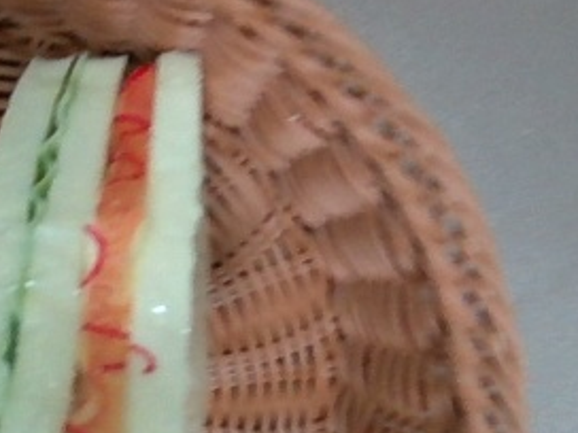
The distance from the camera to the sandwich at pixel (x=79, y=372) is 0.155 meters.
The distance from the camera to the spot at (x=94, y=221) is 0.173 meters.
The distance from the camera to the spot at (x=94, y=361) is 0.156 meters.
